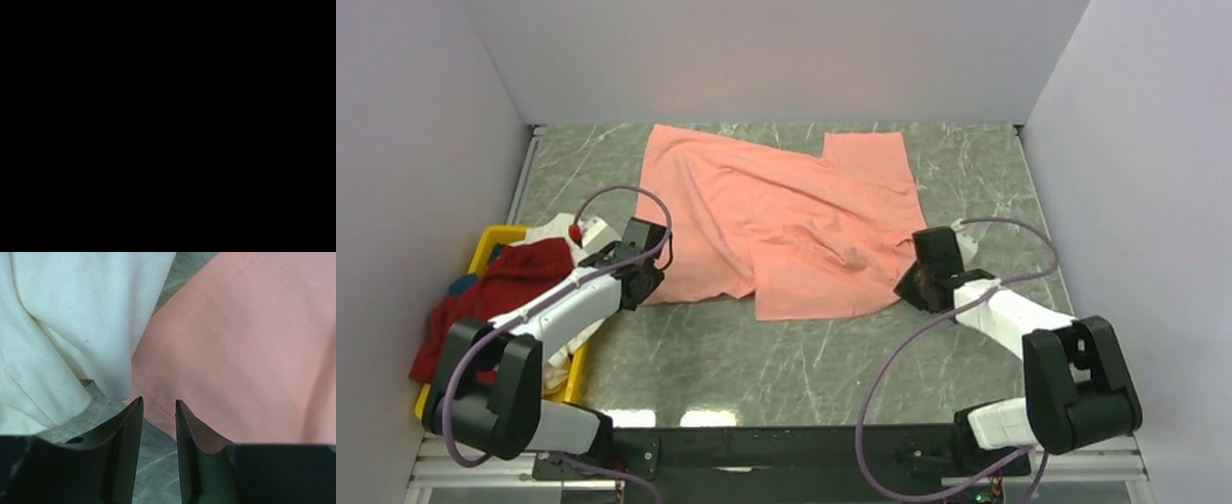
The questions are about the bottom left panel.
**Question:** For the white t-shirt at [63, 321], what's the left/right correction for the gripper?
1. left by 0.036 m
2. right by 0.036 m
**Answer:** 1

